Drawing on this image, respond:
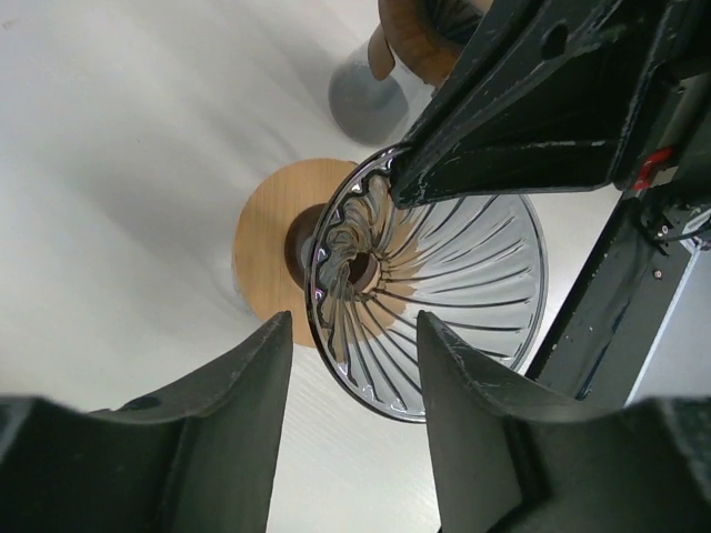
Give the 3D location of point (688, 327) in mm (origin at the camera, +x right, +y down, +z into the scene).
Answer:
(423, 73, 552)

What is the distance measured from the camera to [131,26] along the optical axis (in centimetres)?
34.0

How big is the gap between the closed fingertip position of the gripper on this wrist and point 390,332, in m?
0.05

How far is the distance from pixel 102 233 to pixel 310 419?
0.22 m

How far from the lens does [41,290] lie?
30.0cm

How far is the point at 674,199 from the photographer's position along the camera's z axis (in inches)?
21.55

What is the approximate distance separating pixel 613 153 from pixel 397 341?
0.11 m

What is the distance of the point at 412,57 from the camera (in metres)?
0.27

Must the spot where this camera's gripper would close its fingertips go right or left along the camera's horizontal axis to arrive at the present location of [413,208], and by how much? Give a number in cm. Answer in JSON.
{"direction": "right", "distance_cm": 2.6}

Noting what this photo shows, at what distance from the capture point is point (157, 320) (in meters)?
0.33

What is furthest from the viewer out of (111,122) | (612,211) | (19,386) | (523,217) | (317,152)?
(612,211)

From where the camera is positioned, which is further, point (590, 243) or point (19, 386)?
point (590, 243)

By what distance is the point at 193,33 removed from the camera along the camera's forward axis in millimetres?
357

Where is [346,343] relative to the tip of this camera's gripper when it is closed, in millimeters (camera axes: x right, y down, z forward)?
(-3, 11, 20)

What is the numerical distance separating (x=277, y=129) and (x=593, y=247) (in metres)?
0.39

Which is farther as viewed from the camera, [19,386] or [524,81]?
[19,386]

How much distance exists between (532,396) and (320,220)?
0.10 m

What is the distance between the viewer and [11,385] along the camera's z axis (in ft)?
0.94

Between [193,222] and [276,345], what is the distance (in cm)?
25.6

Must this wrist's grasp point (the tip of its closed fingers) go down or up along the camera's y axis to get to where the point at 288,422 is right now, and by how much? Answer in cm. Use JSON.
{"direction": "down", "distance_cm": 10.6}

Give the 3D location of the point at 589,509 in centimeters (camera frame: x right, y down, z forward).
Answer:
(2.4, 2.5, 4.6)

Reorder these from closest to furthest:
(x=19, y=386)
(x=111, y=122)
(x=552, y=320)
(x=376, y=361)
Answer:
(x=376, y=361)
(x=19, y=386)
(x=111, y=122)
(x=552, y=320)

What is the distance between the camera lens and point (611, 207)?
527 millimetres

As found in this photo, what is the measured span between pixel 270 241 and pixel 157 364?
0.14 meters

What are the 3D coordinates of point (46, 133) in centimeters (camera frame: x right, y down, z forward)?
(-22.6, -9.8, 31.0)

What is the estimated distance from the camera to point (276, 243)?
260 millimetres
